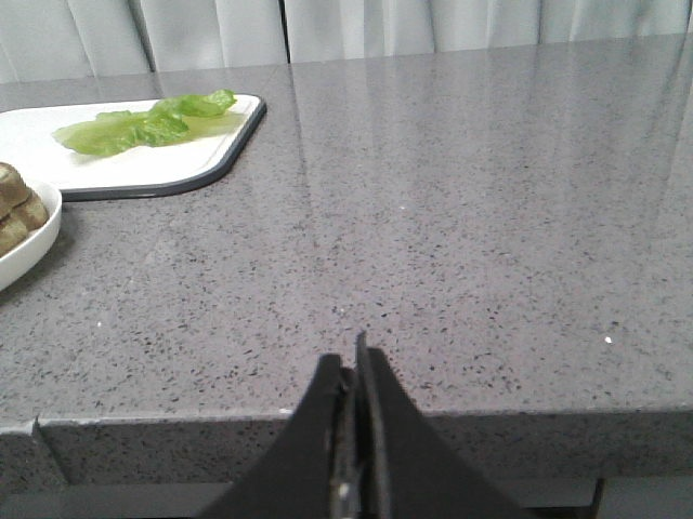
The camera's distance to point (552, 167) comes out to 372 mm.
Point (264, 180) has a depth from the camera of 395 mm.
The distance from the camera to point (107, 340) is 246 mm.
The estimated depth of point (196, 304) from the camera is 264 mm.
How much farther point (258, 164) is than point (440, 503) from the camera: 359 mm.
A straight line from point (107, 340) to point (258, 164) would be 210 mm long.
